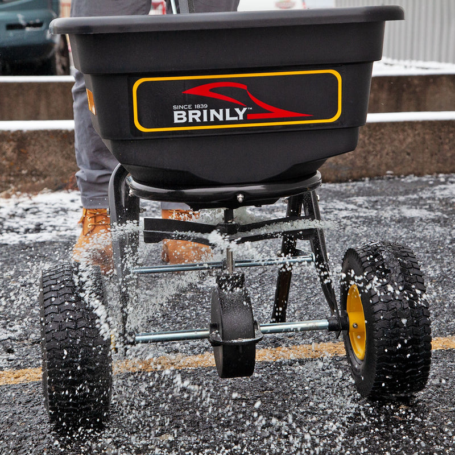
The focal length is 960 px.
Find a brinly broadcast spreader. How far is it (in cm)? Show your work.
Pixel: (231, 158)
Edge pixels: (226, 13), (237, 375)
Apparent size = √((237 - 226)² + (375 - 13)²) = 362 px
Actual size ≈ 67.7 cm
Distance = focal length × actual size / apparent size = 960 × 67.7 / 362 = 179.5 cm
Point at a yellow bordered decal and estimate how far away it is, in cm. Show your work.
Pixel: (236, 76)
Edge pixels: (132, 105), (340, 96)
Apparent size = √((340 - 132)² + (105 - 96)²) = 208 px
Actual size ≈ 37.8 cm
Distance = focal length × actual size / apparent size = 960 × 37.8 / 208 = 174.5 cm
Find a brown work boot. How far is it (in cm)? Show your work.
Pixel: (95, 240)
Edge pixels: (94, 209), (95, 265)
Apparent size = √((95 - 94)² + (265 - 209)²) = 56 px
Actual size ≈ 14.9 cm
Distance = focal length × actual size / apparent size = 960 × 14.9 / 56 = 255.4 cm
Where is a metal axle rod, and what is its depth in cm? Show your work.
Pixel: (262, 327)
Edge pixels: (134, 338), (339, 327)
Apparent size = √((339 - 134)² + (338 - 327)²) = 205 px
Actual size ≈ 41.8 cm
Distance = focal length × actual size / apparent size = 960 × 41.8 / 205 = 195.7 cm
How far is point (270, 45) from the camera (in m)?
1.722
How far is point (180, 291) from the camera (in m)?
2.726
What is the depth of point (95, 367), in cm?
189.0
